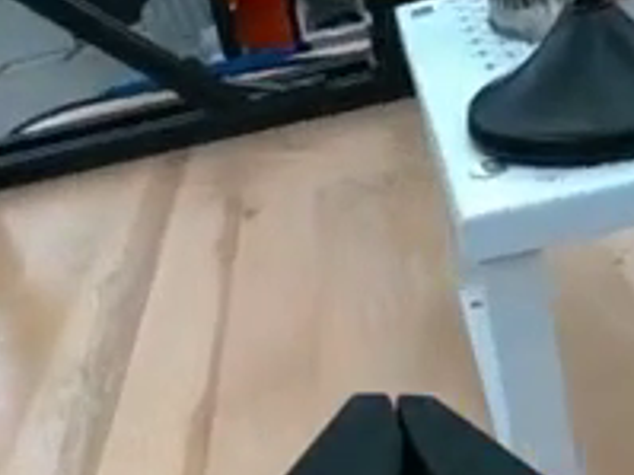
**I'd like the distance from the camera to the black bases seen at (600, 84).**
0.30 meters

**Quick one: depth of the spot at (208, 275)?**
0.63 meters

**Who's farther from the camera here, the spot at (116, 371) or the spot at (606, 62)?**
the spot at (116, 371)

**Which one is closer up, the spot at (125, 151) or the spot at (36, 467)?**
the spot at (36, 467)

